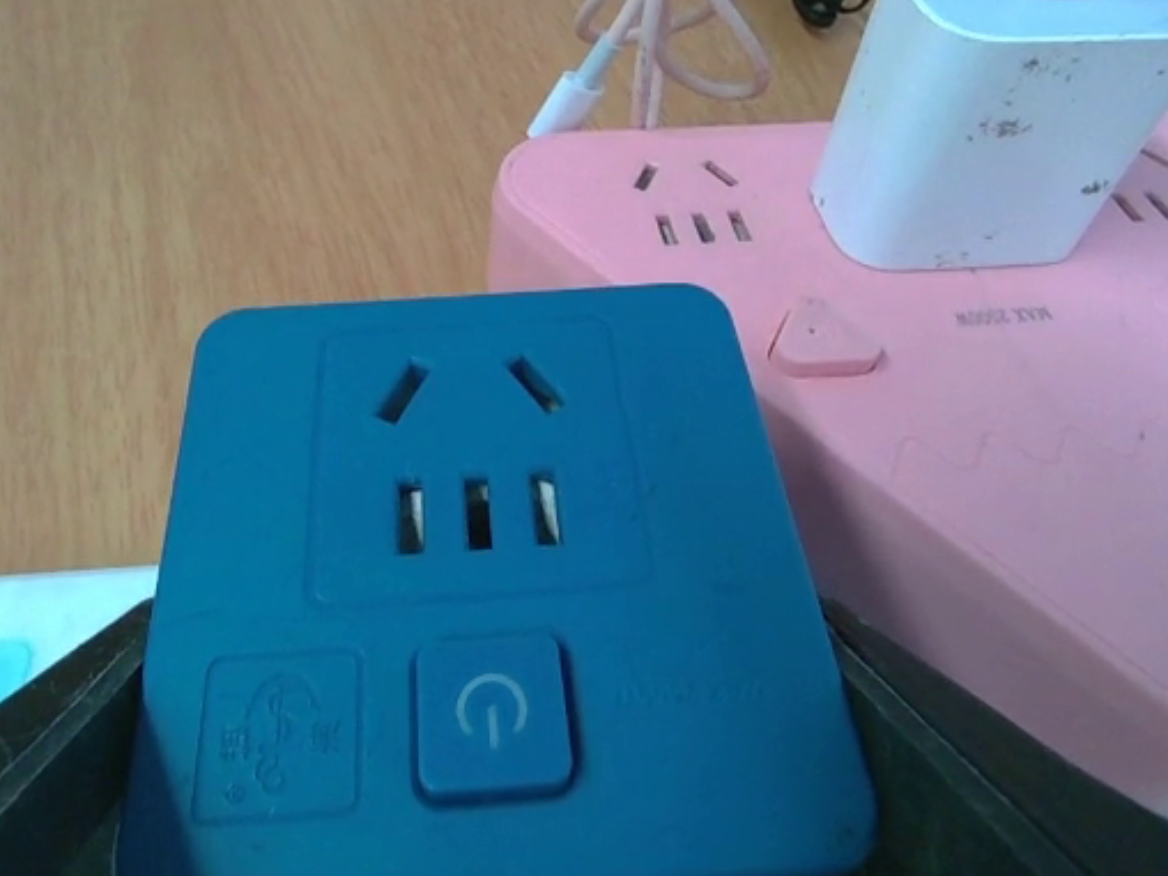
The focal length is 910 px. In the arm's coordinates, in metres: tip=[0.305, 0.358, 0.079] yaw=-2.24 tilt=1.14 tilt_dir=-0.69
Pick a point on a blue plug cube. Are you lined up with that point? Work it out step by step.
Blue plug cube: pixel (493, 571)
Where the gripper would land if lowered vertically: (491, 651)
Offset right in the picture ≈ 0.000 m
Offset up in the picture ≈ 0.000 m
Picture right, in the arm's axes = (cos(yaw), sin(yaw)) = (cos(-2.24), sin(-2.24)) = (-0.620, -0.784)
Picture up, in the arm's axes = (-sin(yaw), cos(yaw)) = (0.784, -0.620)
Move = offset right × picture right + offset up × picture up = 0.000 × (-0.620, -0.784) + 0.000 × (0.784, -0.620) = (0.000, 0.000) m
New position = tip + move = (0.305, 0.358) + (0.000, 0.000) = (0.305, 0.358) m
Length of the move = √(0.000² + 0.000²) = 0.000 m
Lined up (within 0.02 m)? 0.000 < 0.02, so yes
